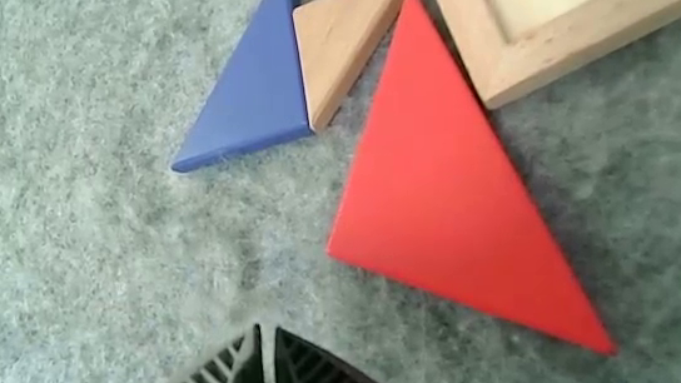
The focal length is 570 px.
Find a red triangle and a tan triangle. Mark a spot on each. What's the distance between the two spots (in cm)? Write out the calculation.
Red triangle: at (440, 217), depth ≈ 11.8 cm
Tan triangle: at (342, 26), depth ≈ 13.0 cm
Difference across the image ≈ 4.8 cm
Depth difference = 13.0 - 11.8 = 1.2 cm
Straight-line distance = √(difference across the image² + depth difference²) = √(4.8² + 1.2²) = 4.9 cm
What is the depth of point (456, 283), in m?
0.116
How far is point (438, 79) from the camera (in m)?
0.120
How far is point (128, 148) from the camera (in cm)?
15.9
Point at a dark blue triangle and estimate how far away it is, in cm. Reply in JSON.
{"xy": [256, 110], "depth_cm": 13.8}
